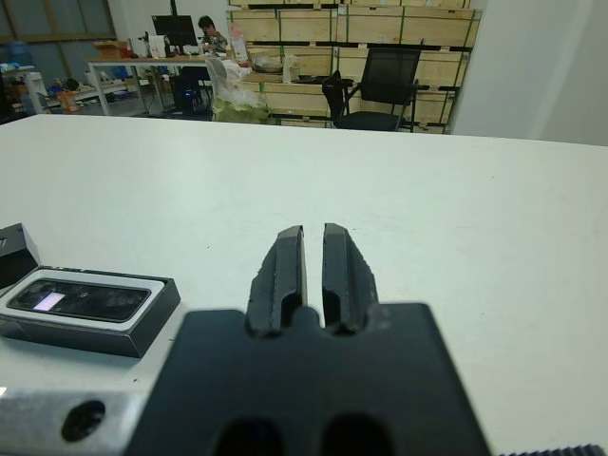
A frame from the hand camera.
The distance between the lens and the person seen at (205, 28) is 10.4 feet.
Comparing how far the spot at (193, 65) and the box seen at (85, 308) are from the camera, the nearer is the box seen at (85, 308).
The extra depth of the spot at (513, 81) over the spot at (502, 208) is 5.7 feet.
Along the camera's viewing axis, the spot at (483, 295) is 0.7 feet out.
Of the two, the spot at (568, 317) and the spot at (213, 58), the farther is the spot at (213, 58).
